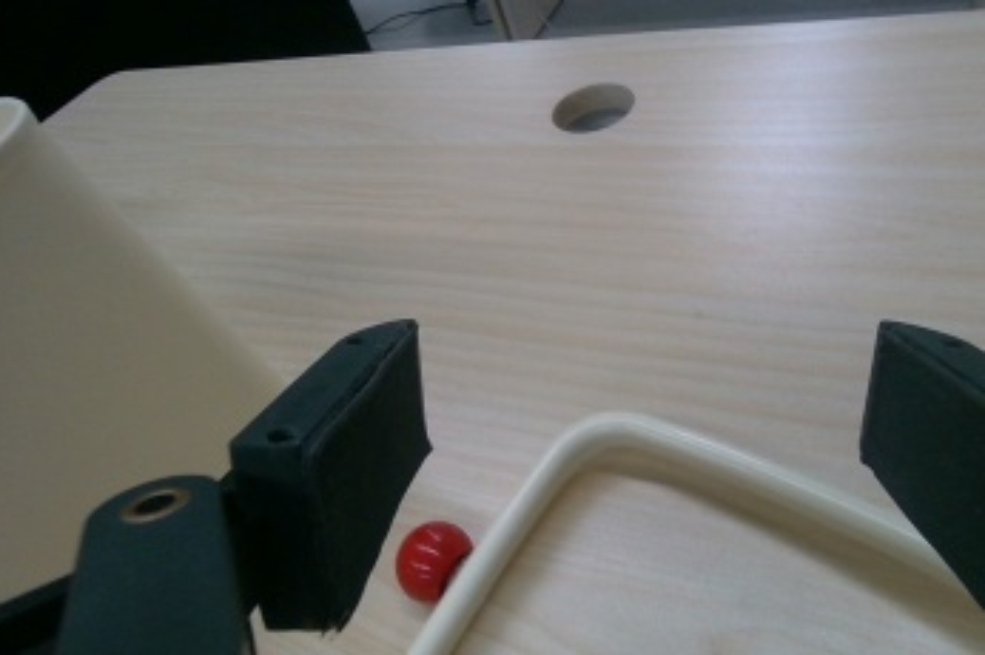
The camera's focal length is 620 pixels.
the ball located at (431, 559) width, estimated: 0.02 metres.
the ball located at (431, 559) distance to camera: 0.19 metres.
